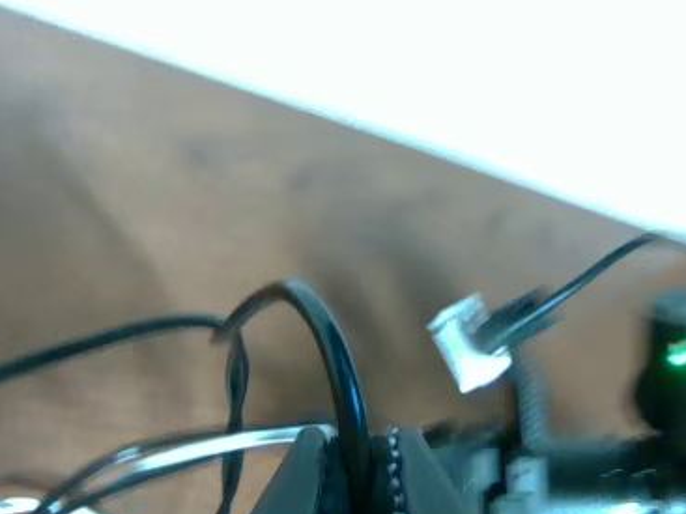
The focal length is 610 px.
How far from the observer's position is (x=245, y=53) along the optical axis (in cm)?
52.6

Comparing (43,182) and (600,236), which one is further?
(600,236)

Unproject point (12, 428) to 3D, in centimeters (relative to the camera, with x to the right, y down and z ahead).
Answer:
(-17.5, 9.1, 32.7)

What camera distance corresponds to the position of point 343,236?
0.535m

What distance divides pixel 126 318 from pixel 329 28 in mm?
294

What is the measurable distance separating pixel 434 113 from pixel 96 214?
14.13 inches

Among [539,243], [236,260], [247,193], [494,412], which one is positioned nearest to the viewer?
[236,260]

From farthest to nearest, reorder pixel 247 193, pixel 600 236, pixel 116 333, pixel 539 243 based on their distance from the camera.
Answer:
pixel 600 236 > pixel 539 243 > pixel 247 193 > pixel 116 333

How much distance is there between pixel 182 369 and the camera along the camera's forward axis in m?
0.396

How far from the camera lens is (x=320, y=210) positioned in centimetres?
53.5

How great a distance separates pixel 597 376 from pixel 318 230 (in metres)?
0.366

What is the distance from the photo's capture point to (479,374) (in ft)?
0.968

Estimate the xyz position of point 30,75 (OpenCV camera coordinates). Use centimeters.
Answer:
(-22.1, -12.9, 43.2)

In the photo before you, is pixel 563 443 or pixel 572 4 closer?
pixel 563 443

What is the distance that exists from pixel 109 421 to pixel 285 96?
342mm

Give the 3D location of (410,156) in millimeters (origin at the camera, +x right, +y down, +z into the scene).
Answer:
(73, -109, 650)

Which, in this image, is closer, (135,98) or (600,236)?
(135,98)

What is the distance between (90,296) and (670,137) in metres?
0.660

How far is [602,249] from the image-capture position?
0.811 m

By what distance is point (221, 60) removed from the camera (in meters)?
0.531

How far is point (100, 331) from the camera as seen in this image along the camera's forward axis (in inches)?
14.86

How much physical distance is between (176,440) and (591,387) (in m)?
0.458

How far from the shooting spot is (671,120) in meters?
0.681
